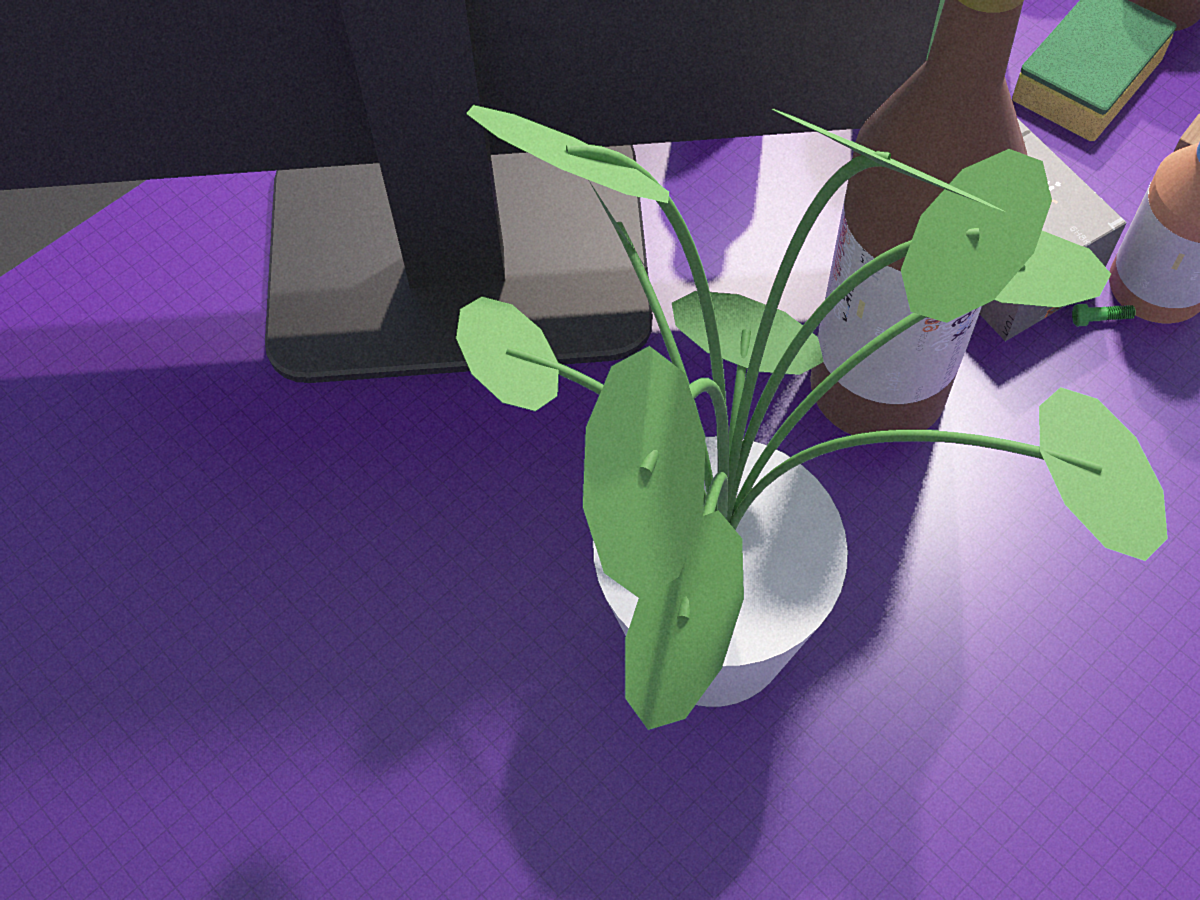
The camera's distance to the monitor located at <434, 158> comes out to 71 cm.
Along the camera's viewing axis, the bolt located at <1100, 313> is 79 cm out.
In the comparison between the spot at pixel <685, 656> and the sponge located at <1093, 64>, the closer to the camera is the spot at pixel <685, 656>.
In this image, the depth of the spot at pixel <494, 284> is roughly 81 cm.
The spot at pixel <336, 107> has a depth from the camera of 71 cm.
